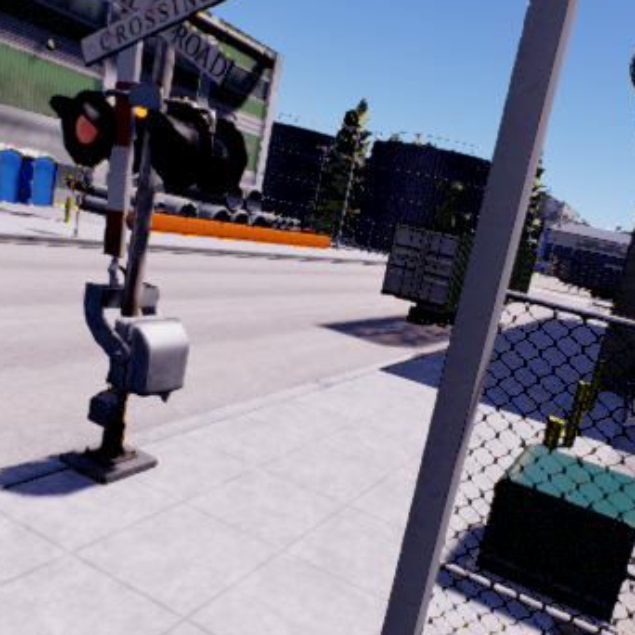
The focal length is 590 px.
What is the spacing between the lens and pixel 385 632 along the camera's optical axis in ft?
10.3

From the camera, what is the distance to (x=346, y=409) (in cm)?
1005

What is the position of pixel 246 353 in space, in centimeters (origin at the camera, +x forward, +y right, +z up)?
(1350, -148, -82)

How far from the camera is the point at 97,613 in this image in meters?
4.57

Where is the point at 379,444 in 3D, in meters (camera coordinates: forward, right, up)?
(8.71, 0.96, -1.89)

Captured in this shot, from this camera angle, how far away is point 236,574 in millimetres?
5223

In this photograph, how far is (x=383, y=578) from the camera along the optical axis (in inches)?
214

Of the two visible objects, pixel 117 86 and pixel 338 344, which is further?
pixel 338 344

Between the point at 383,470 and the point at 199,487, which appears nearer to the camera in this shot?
the point at 199,487

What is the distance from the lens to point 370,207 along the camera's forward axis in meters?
70.3

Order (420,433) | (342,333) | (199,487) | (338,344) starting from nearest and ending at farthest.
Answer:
(199,487), (420,433), (338,344), (342,333)

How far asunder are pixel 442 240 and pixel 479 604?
13.5 meters

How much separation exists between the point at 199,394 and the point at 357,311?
496 inches

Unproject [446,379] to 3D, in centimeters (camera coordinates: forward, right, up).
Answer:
(288, 65, -31)

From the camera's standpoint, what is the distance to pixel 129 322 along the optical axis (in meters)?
6.15

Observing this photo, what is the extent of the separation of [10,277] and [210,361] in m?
7.47

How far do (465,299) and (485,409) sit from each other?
9.28 m

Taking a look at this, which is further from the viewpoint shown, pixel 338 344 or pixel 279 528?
pixel 338 344

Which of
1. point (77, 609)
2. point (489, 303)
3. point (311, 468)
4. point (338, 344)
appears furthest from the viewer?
point (338, 344)

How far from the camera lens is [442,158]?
211 ft

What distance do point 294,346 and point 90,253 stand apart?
12.0m

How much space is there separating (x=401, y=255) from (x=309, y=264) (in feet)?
59.6

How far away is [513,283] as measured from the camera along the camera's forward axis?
24.2 m
